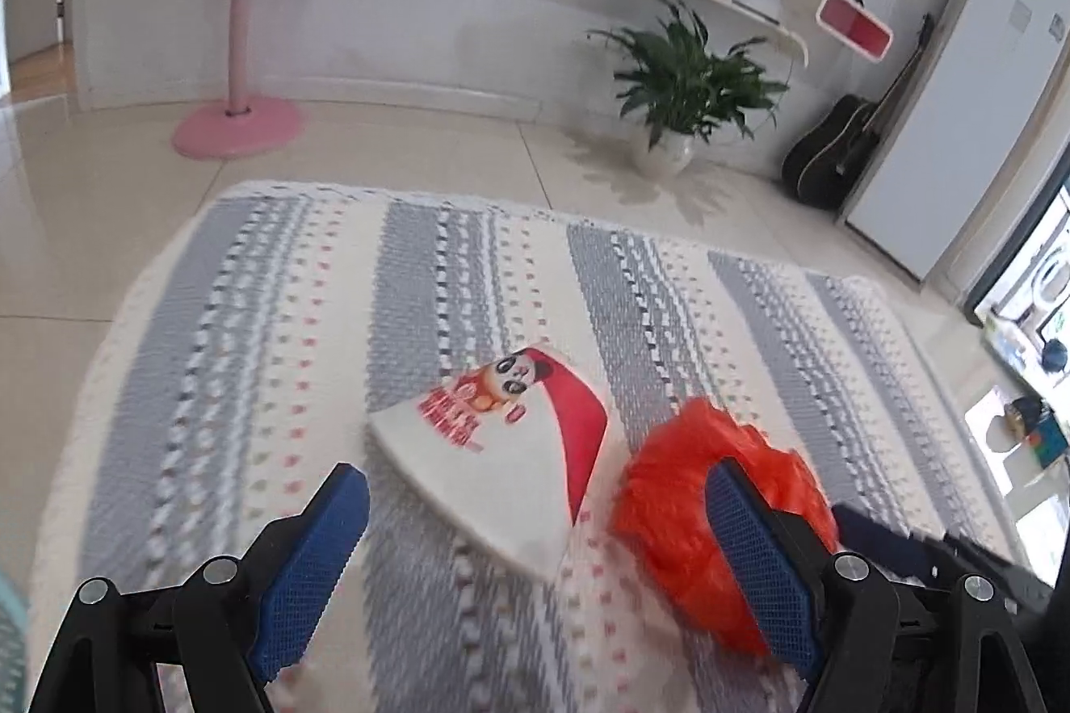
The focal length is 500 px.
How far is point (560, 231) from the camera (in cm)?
33.0
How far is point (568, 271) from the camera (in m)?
0.304
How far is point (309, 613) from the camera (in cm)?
7.7
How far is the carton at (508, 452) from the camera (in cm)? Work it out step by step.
True size ≈ 7.2 cm
Opposite edges: (443, 518), (581, 379)
Size in the image = sqrt((581 - 443)^2 + (518 - 379)^2) = 196 px
Distance from the camera = focal length * true size / size in the image = 500 * 7.2 / 196 = 18.4 cm
